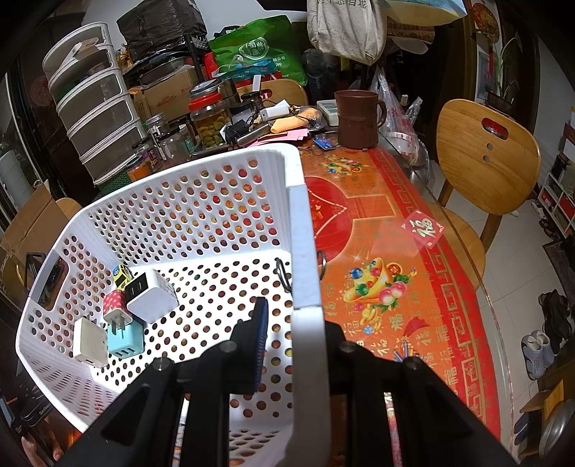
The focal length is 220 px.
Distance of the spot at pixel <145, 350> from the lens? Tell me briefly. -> The depth is 184 mm.
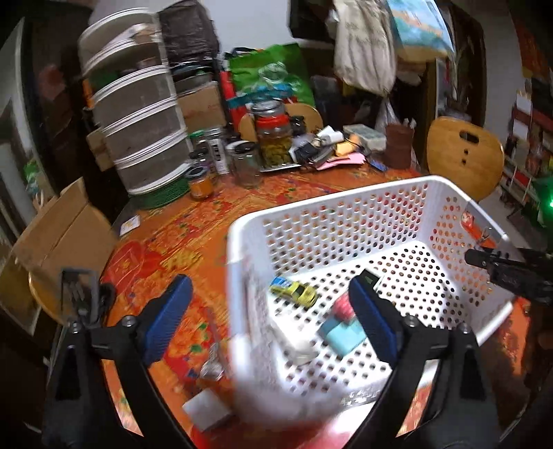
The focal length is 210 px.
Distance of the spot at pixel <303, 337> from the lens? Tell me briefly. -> The depth is 224 mm.
